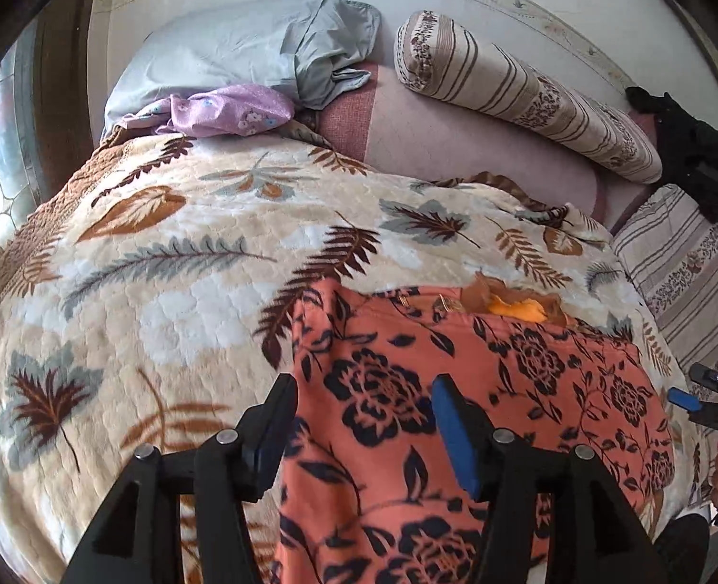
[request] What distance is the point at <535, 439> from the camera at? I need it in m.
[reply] roughly 0.182 m
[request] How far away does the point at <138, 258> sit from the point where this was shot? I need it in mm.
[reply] roughly 255 mm
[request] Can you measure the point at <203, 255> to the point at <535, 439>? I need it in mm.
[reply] roughly 357 mm
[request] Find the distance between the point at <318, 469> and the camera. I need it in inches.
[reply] roughly 5.6 in
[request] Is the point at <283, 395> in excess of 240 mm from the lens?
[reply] no
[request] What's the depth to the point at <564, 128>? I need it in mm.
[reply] roughly 415 mm
